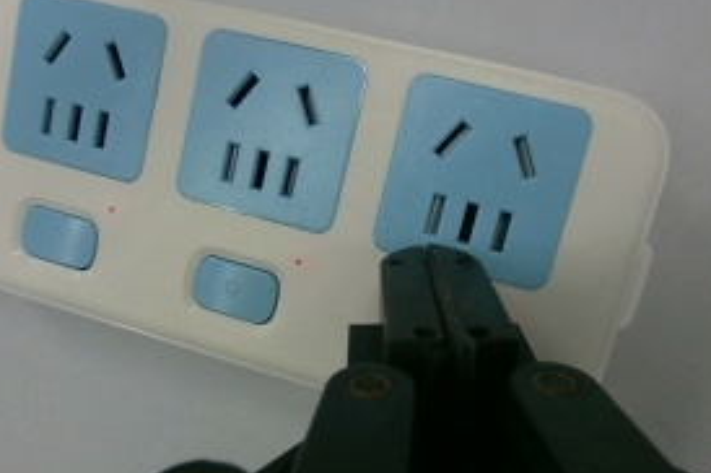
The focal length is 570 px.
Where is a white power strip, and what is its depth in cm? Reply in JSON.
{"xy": [164, 159], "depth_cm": 11.6}
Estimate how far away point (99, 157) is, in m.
0.118
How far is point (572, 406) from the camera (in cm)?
6.7
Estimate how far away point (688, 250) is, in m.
0.129
